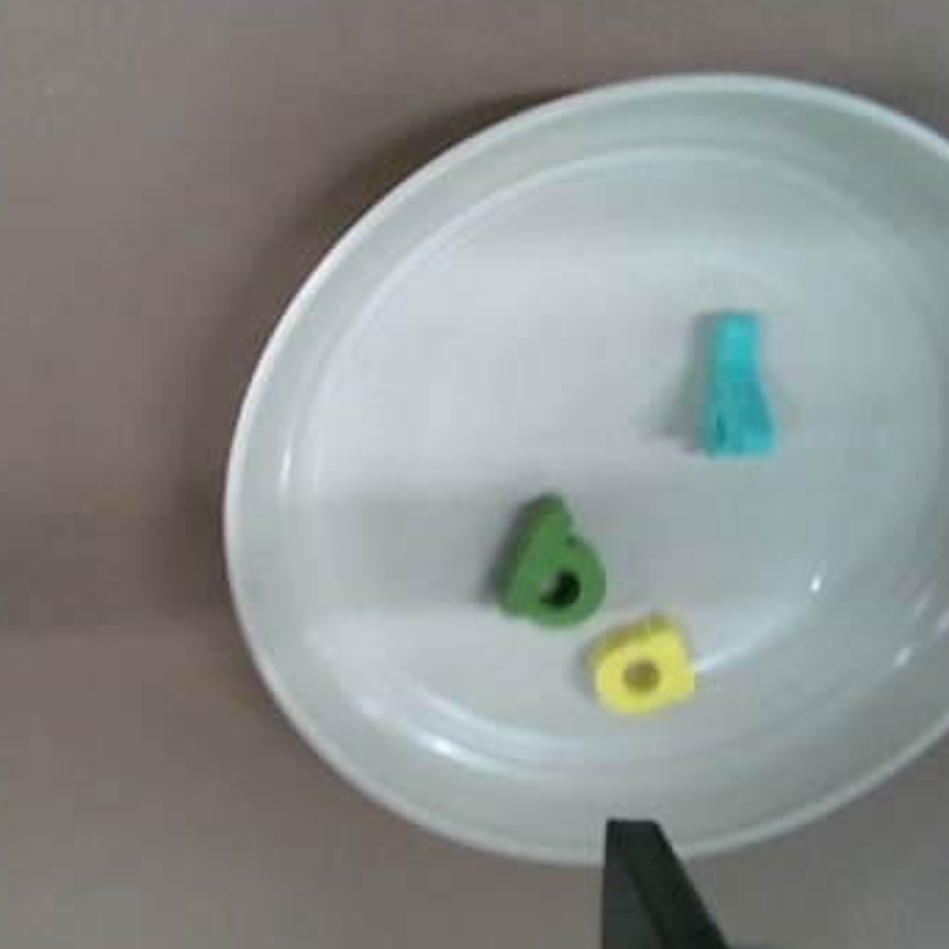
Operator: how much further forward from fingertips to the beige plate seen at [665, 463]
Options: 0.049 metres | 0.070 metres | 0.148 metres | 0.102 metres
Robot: 0.102 metres
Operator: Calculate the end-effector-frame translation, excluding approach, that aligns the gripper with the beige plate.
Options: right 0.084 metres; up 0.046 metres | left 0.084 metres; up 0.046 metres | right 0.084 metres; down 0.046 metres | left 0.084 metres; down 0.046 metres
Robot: right 0.084 metres; up 0.046 metres
